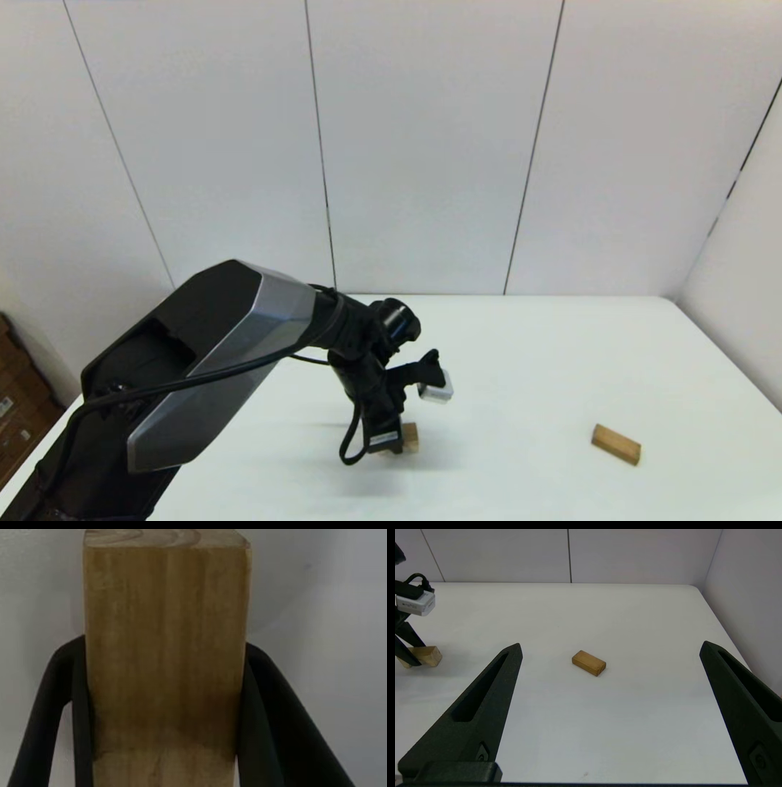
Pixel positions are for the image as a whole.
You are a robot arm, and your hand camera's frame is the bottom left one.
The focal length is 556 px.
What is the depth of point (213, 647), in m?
0.096
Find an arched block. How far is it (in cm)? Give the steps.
Position in the image: (165, 673)
Opposite edges: (87, 677), (242, 677)
Size in pixels = 242 - 87 = 155 px
True size ≈ 2.7 cm
Depth = focal length · true size / size in pixels = 556 · 2.7 / 155 = 9.7 cm
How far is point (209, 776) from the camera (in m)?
0.106
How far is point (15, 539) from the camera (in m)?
0.114
